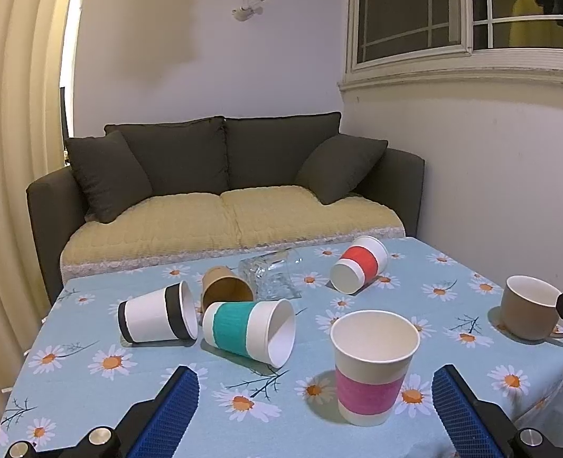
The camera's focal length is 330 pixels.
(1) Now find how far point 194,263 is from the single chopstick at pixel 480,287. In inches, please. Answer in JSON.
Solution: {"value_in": null}
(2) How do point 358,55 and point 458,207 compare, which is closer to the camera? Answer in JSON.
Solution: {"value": "point 458,207"}
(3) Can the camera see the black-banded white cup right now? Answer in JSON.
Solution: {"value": true}
